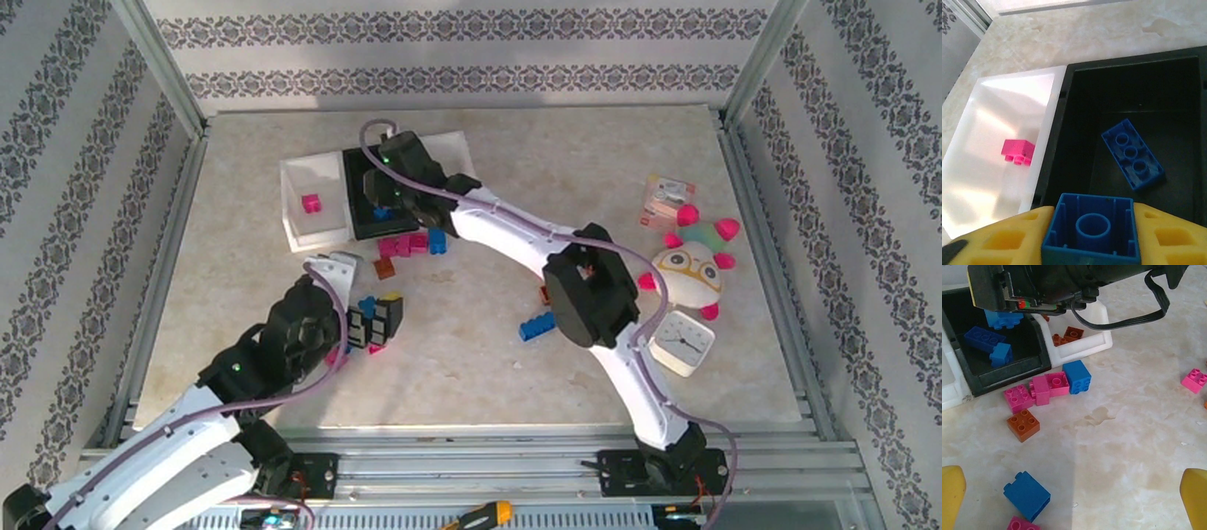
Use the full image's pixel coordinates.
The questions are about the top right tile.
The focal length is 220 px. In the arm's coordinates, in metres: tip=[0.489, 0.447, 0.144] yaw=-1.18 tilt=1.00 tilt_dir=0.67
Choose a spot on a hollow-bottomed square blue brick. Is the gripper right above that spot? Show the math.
Hollow-bottomed square blue brick: pixel (1091, 220)
Spot straight below the gripper: (1087, 217)
Offset right in the picture ≈ 0.003 m
Offset up in the picture ≈ -0.001 m
Picture right, in the arm's axes = (cos(yaw), sin(yaw)) = (cos(-1.18), sin(-1.18)) = (0.381, -0.925)
Picture up, in the arm's axes = (-sin(yaw), cos(yaw)) = (0.925, 0.381)
Move = offset right × picture right + offset up × picture up = 0.003 × (0.381, -0.925) + (-0.001) × (0.925, 0.381) = (0.000, -0.003) m
New position = tip + move = (0.489, 0.447) + (0.000, -0.003) = (0.489, 0.444) m
Length of the move = √(0.000² + (-0.003)²) = 0.003 m
Lined up (within 0.02 m)? 0.003 < 0.02, so yes
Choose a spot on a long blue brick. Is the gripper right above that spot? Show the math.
Long blue brick: pixel (1132, 154)
Spot straight below the gripper: (1087, 217)
Offset right in the picture ≈ 0.005 m
Offset up in the picture ≈ 0.066 m
Picture right, in the arm's axes = (cos(yaw), sin(yaw)) = (cos(-1.18), sin(-1.18)) = (0.381, -0.925)
Picture up, in the arm's axes = (-sin(yaw), cos(yaw)) = (0.925, 0.381)
Move = offset right × picture right + offset up × picture up = 0.005 × (0.381, -0.925) + 0.066 × (0.925, 0.381) = (0.063, 0.021) m
New position = tip + move = (0.489, 0.447) + (0.063, 0.021) = (0.552, 0.468) m
Length of the move = √(0.063² + 0.021²) = 0.066 m
Lined up (within 0.02 m)? 0.066 ≥ 0.02, so no
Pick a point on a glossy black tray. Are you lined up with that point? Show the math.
Glossy black tray: pixel (1091, 99)
Spot straight below the gripper: (1087, 217)
Offset right in the picture ≈ -0.026 m
Offset up in the picture ≈ 0.123 m
Picture right, in the arm's axes = (cos(yaw), sin(yaw)) = (cos(-1.18), sin(-1.18)) = (0.381, -0.925)
Picture up, in the arm's axes = (-sin(yaw), cos(yaw)) = (0.925, 0.381)
Move = offset right × picture right + offset up × picture up = -0.026 × (0.381, -0.925) + 0.123 × (0.925, 0.381) = (0.104, 0.071) m
New position = tip + move = (0.489, 0.447) + (0.104, 0.071) = (0.593, 0.518) m
Length of the move = √(0.104² + 0.071²) = 0.126 m
Lined up (within 0.02 m)? 0.126 ≥ 0.02, so no
